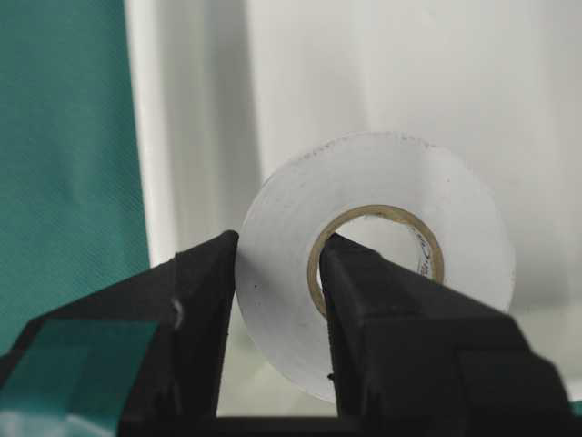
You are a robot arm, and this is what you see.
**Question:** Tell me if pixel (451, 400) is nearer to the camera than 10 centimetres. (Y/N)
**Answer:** Y

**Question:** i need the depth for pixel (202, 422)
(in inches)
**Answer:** 3.1 inches

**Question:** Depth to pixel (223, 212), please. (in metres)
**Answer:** 0.222 metres

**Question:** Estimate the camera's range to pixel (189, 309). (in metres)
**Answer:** 0.098 metres

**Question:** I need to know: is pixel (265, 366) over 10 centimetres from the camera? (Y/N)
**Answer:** Y

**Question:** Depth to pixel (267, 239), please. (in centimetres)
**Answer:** 15.1 centimetres

